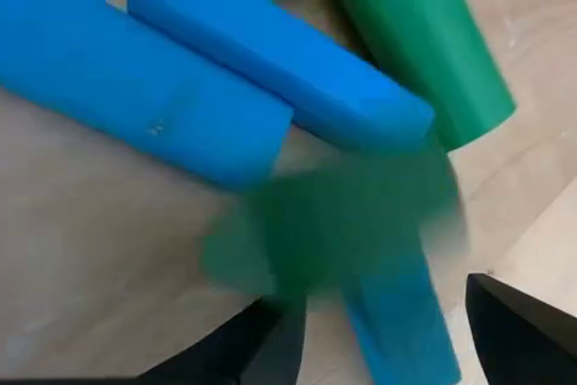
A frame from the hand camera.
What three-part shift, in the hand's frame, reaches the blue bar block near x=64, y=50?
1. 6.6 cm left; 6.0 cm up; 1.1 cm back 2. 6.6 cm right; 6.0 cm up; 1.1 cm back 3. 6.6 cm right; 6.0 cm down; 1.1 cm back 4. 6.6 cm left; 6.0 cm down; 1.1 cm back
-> 1. 6.6 cm left; 6.0 cm up; 1.1 cm back
